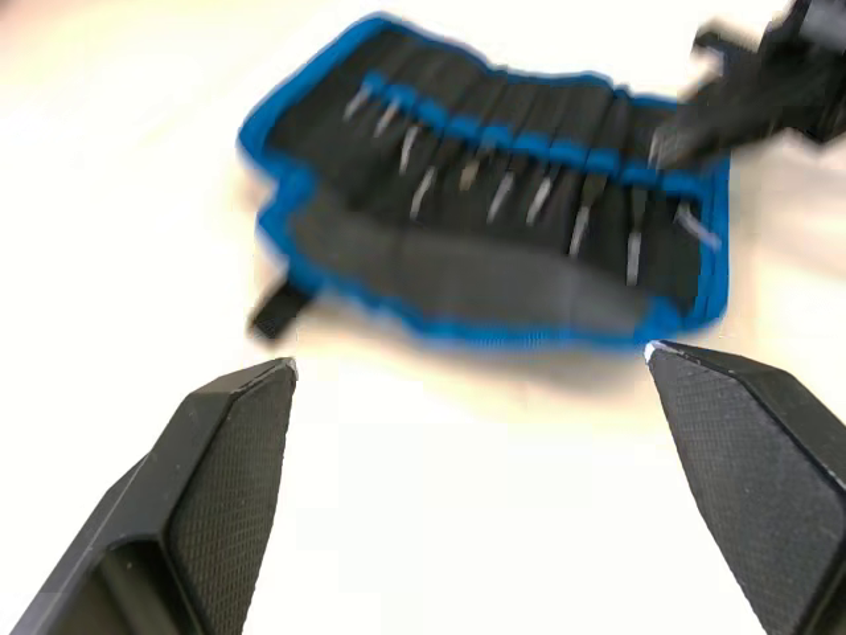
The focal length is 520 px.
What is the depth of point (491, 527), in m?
0.164
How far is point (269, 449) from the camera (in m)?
0.085
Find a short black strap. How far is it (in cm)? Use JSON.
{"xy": [283, 304], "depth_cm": 21.3}
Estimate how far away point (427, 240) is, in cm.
22.9
